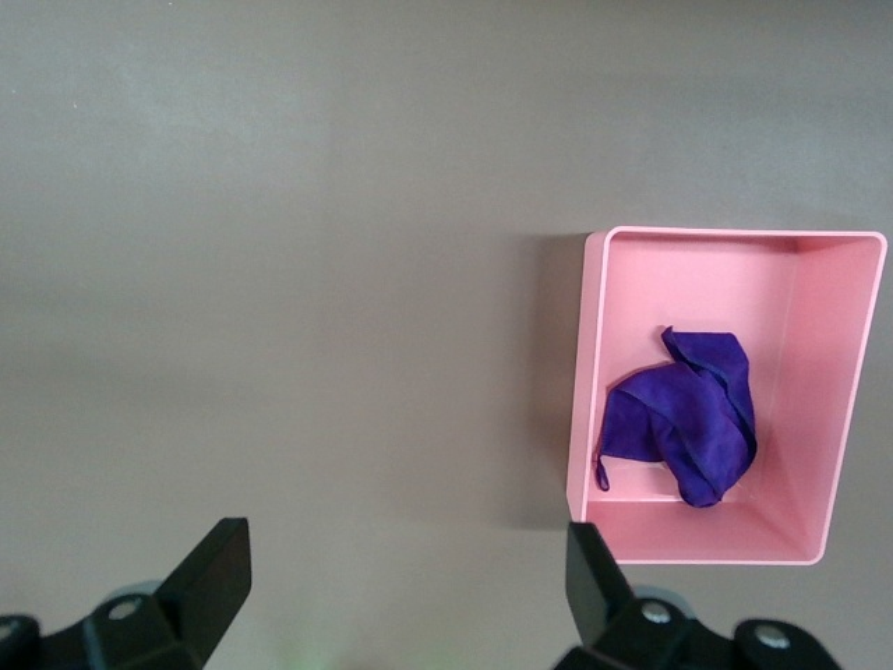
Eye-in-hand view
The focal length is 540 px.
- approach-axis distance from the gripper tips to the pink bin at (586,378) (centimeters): 35.7
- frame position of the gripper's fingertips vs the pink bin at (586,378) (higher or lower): lower
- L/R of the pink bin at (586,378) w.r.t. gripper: right
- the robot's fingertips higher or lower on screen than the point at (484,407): lower
